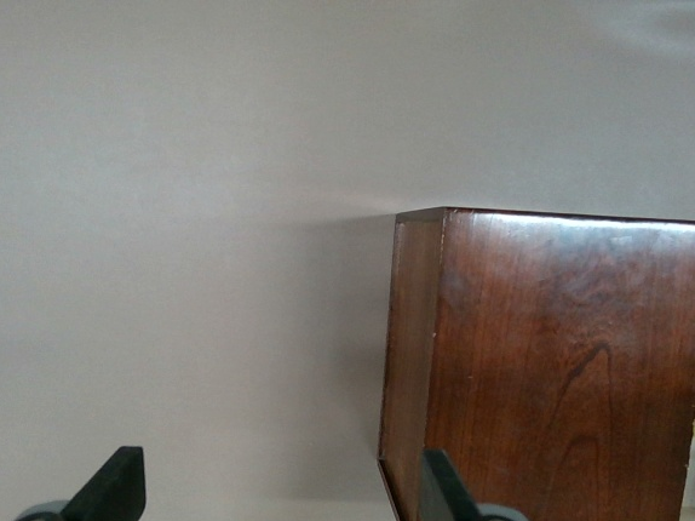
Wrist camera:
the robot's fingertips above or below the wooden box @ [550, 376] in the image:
Below.
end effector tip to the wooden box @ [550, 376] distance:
14 inches.
